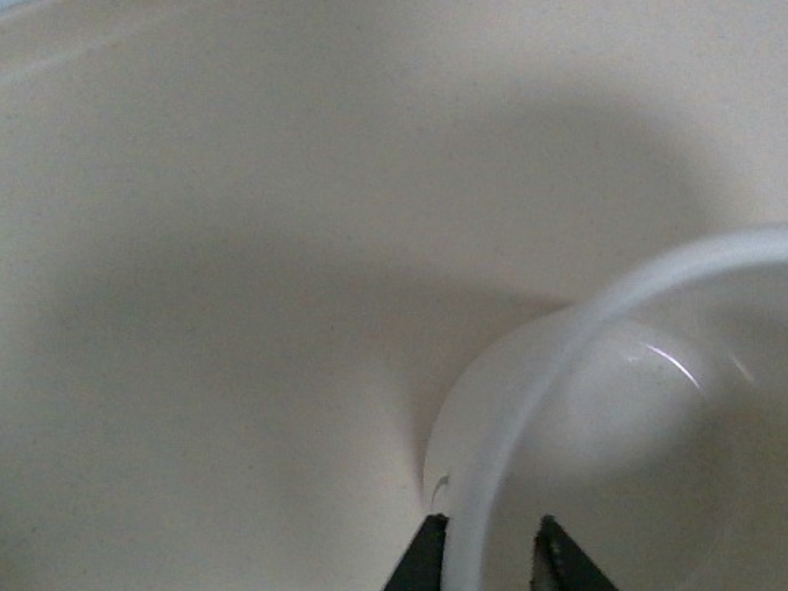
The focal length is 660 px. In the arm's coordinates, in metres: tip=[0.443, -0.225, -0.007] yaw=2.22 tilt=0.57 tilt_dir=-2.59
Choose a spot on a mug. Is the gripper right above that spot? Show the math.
Mug: pixel (682, 473)
Where the gripper would land: (475, 520)
Offset right in the image: about 0.063 m
Offset up in the image: about 0.002 m
Image right, in the arm's axes = (cos(yaw), sin(yaw)) = (cos(2.22), sin(2.22)) = (-0.605, 0.797)
Image up, in the arm's axes = (-sin(yaw), cos(yaw)) = (-0.797, -0.605)
Move = offset right * image right + offset up * image up = 0.063 * (-0.605, 0.797) + 0.002 * (-0.797, -0.605) = (-0.040, 0.049) m
New position = tip + move = (0.443, -0.225) + (-0.040, 0.049) = (0.403, -0.176) m
Length of the move = sqrt((-0.040)^2 + 0.049^2) = 0.063 m
Lined up (within 0.02 m)? 0.063 >= 0.02, so no
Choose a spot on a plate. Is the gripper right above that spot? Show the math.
Plate: pixel (174, 307)
Where the gripper would land: (475, 520)
Offset right in the image: about -0.063 m
Offset up in the image: about 0.041 m
Image right, in the arm's axes = (cos(yaw), sin(yaw)) = (cos(2.22), sin(2.22)) = (-0.605, 0.797)
Image up, in the arm's axes = (-sin(yaw), cos(yaw)) = (-0.797, -0.605)
Move = offset right * image right + offset up * image up = -0.063 * (-0.605, 0.797) + 0.041 * (-0.797, -0.605) = (0.005, -0.075) m
New position = tip + move = (0.443, -0.225) + (0.005, -0.075) = (0.448, -0.300) m
Length of the move = sqrt(0.005^2 + (-0.075)^2) = 0.075 m
Lined up (within 0.02 m)? 0.075 >= 0.02, so no
